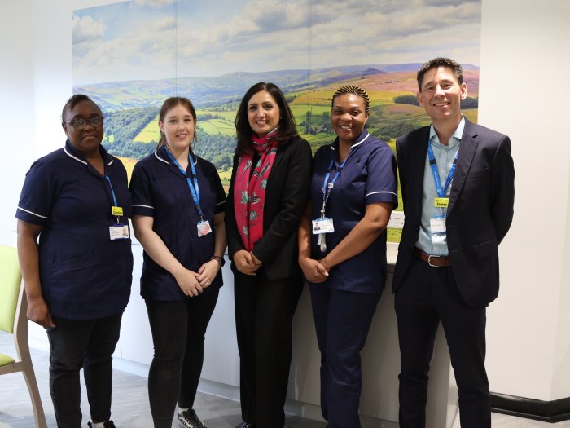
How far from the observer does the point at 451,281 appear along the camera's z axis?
6.61 ft

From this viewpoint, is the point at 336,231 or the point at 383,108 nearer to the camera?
the point at 336,231

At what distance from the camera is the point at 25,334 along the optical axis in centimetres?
248

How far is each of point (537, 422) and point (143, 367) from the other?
241 cm

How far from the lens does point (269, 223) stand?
2.36 metres

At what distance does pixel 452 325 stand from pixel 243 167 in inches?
45.4

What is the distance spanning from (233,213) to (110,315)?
0.72m

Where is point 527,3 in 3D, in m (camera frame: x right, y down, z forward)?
(1.29, -1.12, 2.74)

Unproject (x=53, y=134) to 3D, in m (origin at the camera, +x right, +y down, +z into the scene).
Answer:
(-1.82, -0.63, 4.05)

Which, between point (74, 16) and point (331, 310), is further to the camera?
point (74, 16)

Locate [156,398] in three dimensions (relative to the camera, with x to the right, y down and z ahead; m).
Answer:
(-0.58, 0.83, 2.34)

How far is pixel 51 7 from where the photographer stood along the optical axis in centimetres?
402

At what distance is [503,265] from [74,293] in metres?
2.25

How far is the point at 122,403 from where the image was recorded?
301 cm

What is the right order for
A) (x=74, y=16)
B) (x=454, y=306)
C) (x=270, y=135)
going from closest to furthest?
(x=454, y=306) → (x=270, y=135) → (x=74, y=16)

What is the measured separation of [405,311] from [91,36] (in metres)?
3.15

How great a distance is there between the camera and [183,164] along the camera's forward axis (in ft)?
7.98

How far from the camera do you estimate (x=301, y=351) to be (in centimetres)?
270

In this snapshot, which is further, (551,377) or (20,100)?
(20,100)

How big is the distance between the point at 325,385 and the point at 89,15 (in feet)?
10.4

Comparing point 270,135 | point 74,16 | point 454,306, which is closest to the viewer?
point 454,306

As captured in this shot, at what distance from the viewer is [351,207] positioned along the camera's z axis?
2189 millimetres

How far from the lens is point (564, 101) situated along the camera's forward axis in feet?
8.98
